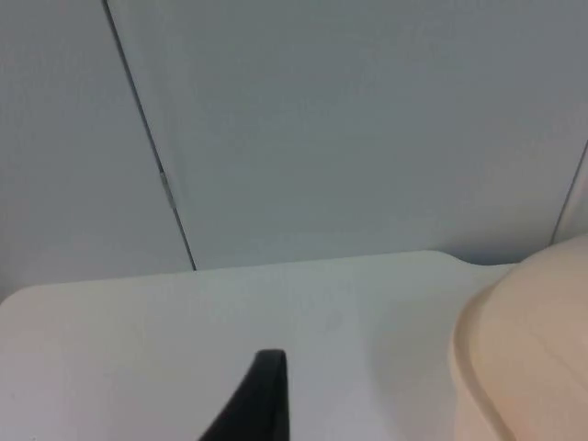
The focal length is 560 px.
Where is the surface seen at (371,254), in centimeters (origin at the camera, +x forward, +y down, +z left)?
(62.5, 2.7, -8.2)

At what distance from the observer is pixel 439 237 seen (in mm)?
610

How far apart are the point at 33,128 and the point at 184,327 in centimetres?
23.4

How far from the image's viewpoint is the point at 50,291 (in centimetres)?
62.5

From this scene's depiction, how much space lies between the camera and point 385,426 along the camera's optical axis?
486 millimetres

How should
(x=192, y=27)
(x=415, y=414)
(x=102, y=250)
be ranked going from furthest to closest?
(x=102, y=250) > (x=415, y=414) > (x=192, y=27)

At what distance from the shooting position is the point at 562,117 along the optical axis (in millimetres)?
502

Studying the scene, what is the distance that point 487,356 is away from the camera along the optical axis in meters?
0.364

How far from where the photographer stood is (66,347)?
570 mm

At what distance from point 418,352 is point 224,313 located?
7.81 inches

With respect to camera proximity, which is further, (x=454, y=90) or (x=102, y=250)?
(x=102, y=250)

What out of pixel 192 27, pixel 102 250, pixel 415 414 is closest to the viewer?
pixel 192 27

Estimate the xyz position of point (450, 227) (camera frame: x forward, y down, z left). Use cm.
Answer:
(59.9, -0.4, -16.2)

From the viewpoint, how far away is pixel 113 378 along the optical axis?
541mm

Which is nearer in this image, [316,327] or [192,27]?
[192,27]

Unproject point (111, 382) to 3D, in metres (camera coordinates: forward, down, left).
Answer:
(0.537, 0.144, 0.176)

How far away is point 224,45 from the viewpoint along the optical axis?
437 mm

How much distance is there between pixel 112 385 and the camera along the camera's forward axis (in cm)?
53.5

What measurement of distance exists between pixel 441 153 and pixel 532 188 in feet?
0.362

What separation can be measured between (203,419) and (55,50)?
1.081 feet

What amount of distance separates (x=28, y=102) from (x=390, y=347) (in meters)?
0.385

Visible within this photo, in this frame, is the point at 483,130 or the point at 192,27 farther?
the point at 483,130

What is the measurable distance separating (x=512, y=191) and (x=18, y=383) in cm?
51.5
